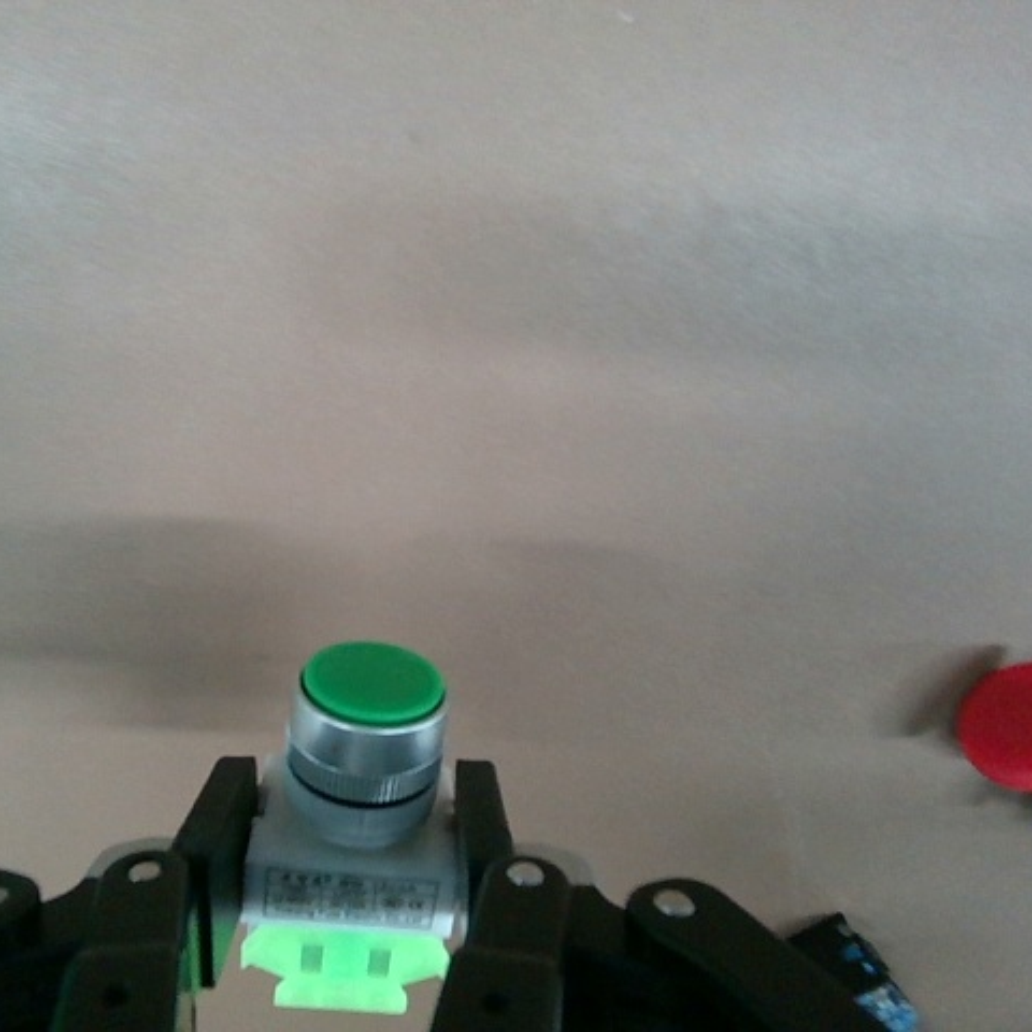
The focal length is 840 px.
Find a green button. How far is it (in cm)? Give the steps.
Location: (364, 682)
Edge pixels: (301, 677), (443, 690)
Apparent size = sqrt((443 - 301)**2 + (690 - 677)**2) = 143 px
True size ~ 2.4 cm
Depth = focal length * true size / apparent size = 840 * 2.4 / 143 = 14.1 cm
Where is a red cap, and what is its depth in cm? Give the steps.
Location: (1024, 721)
Edge pixels: (1022, 665), (1022, 790)
Apparent size = 790 - 665 = 125 px
True size ~ 3.5 cm
Depth = focal length * true size / apparent size = 840 * 3.5 / 125 = 23.5 cm
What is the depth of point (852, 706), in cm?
25.1
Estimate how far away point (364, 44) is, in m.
0.183
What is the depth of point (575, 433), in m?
0.217
